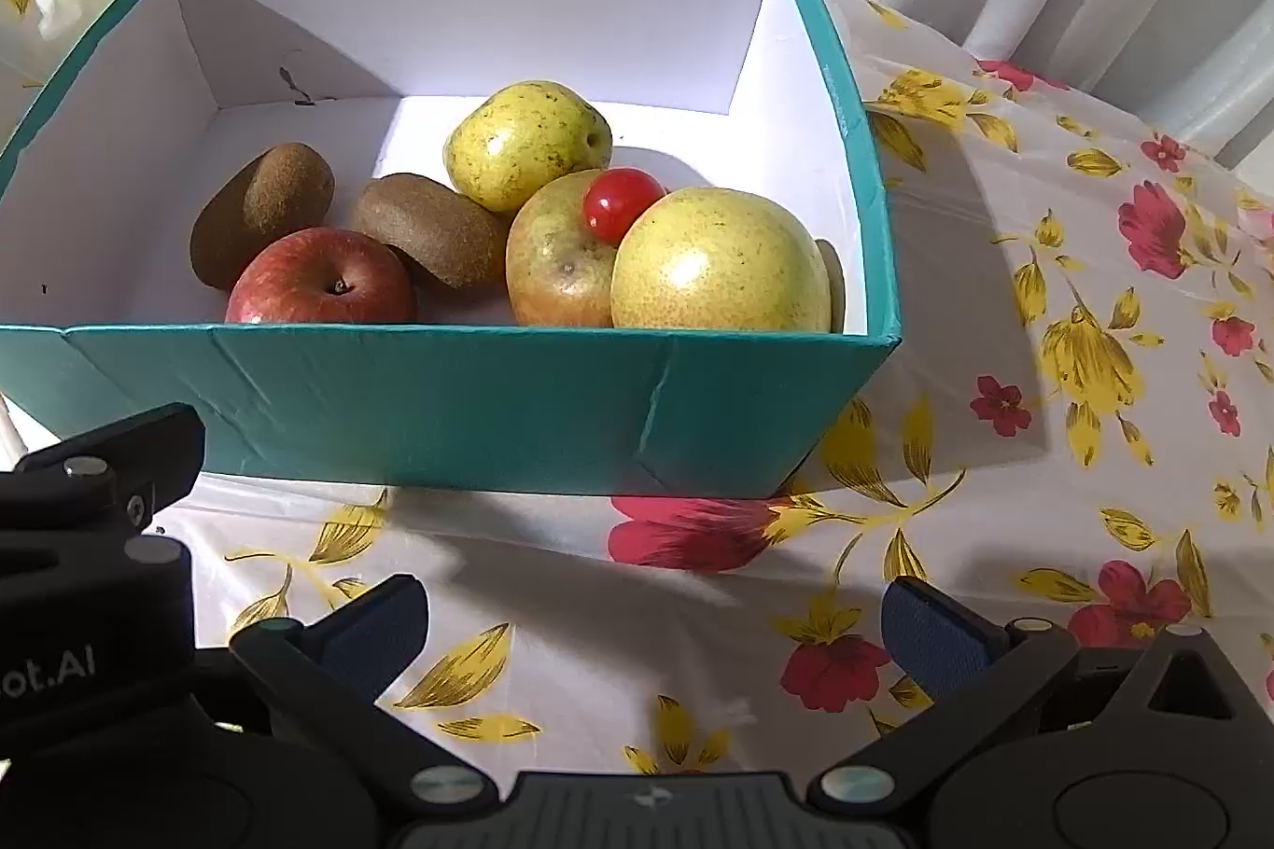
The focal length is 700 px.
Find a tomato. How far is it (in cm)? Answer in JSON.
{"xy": [623, 203], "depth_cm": 20.2}
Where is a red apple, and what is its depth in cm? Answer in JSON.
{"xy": [322, 278], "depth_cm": 20.5}
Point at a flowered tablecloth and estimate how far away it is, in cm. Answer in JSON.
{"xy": [1111, 367], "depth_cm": 30.0}
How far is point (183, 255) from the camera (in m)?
0.26
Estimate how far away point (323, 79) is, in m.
0.29
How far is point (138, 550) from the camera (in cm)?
6.0
